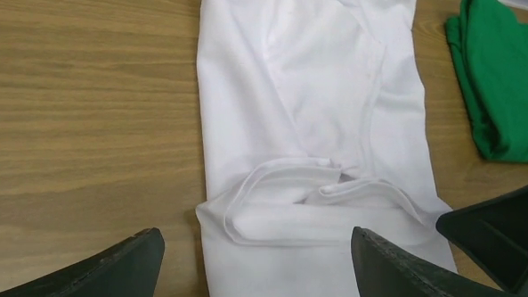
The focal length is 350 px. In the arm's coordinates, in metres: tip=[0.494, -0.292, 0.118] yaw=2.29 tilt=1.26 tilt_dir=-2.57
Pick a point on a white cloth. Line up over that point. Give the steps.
White cloth: pixel (312, 90)
Going straight down, the gripper lands at: (208, 263)
Offset right in the image ≈ 0.078 m
Offset up in the image ≈ 0.145 m
Image right, in the arm's axes = (cos(yaw), sin(yaw)) = (cos(2.29), sin(2.29)) = (-0.659, 0.752)
Image up, in the arm's axes = (-sin(yaw), cos(yaw)) = (-0.752, -0.659)
Move = offset right × image right + offset up × image up = 0.078 × (-0.659, 0.752) + 0.145 × (-0.752, -0.659) = (-0.160, -0.037) m
Target = tip + move = (0.494, -0.292) + (-0.160, -0.037) = (0.334, -0.329) m
Length of the move = √((-0.160)² + (-0.037)²) = 0.164 m
Lined up before the move (within 0.02 m)? 0.164 ≥ 0.02, so no
